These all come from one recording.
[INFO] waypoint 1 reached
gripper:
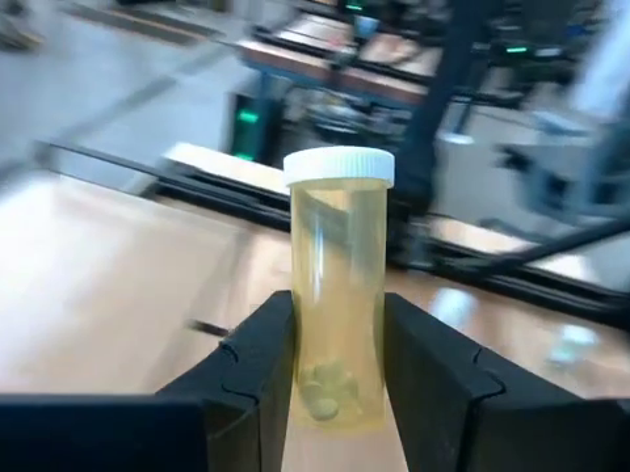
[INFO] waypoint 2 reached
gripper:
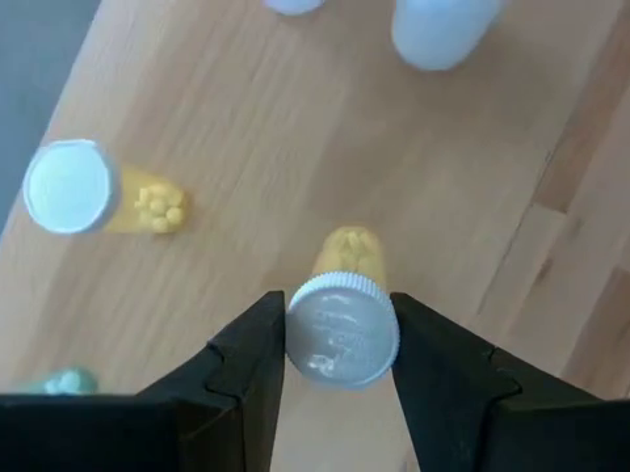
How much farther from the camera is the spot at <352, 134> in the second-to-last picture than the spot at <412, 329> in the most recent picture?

236.9cm

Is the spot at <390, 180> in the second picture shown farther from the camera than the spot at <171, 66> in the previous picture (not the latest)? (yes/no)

no

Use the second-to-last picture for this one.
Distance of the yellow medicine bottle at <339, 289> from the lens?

9.4cm

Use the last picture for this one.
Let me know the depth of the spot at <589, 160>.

30.1cm

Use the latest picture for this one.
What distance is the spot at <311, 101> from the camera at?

17.2cm

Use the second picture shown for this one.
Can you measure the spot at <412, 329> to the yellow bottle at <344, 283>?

1.7cm

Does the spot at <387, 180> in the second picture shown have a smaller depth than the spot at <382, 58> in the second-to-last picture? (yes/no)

yes

